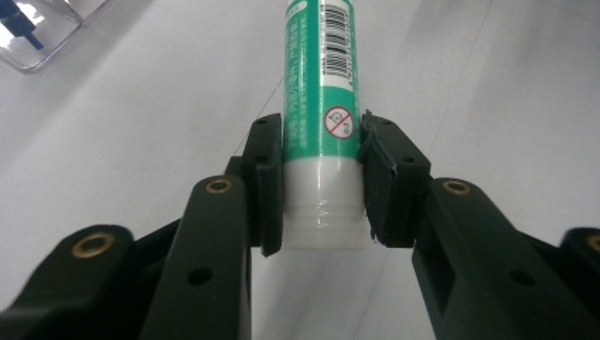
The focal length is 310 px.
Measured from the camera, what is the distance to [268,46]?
18.3 cm

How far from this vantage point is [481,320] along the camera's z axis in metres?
0.051

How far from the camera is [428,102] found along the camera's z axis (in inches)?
6.91

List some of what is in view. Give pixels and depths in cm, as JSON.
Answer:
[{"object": "green-and-white tube", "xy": [319, 85], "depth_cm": 8.6}]

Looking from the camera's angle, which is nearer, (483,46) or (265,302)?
(265,302)

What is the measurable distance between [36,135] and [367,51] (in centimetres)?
18.8

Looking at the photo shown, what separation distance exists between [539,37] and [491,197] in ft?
0.377

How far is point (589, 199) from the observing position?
16.2cm

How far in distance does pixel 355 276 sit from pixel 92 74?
0.590ft

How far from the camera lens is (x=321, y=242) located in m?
0.077

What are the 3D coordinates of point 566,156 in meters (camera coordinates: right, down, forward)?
(0.147, -0.008, 0.168)

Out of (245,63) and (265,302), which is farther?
(245,63)

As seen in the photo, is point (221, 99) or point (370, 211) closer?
point (370, 211)

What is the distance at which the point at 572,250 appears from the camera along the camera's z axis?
0.199ft

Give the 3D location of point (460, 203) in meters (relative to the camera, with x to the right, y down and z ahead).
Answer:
(0.036, 0.007, 0.068)

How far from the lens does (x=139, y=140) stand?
16.2 centimetres

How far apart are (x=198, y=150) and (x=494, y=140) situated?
0.531ft

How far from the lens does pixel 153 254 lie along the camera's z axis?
2.73 inches
